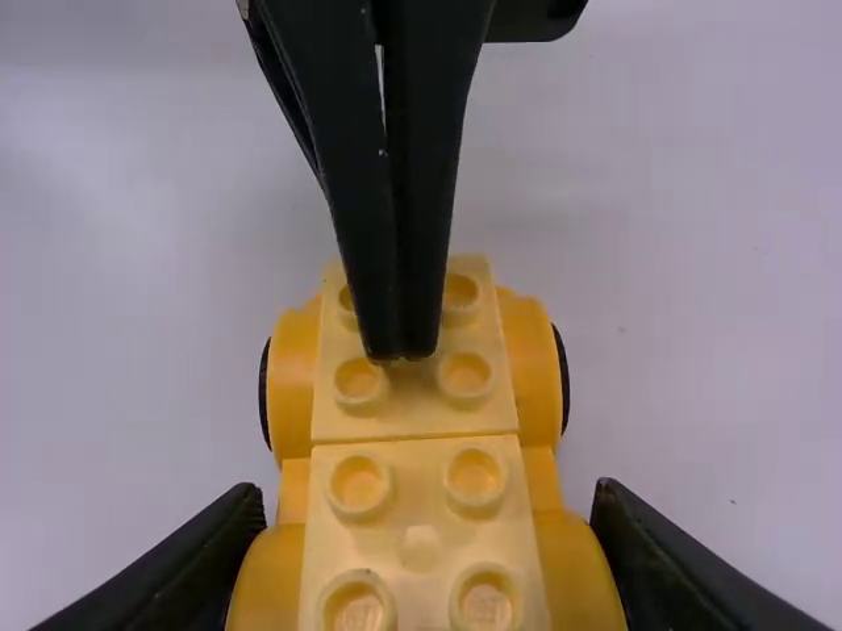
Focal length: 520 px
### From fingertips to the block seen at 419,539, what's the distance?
2.8 cm.

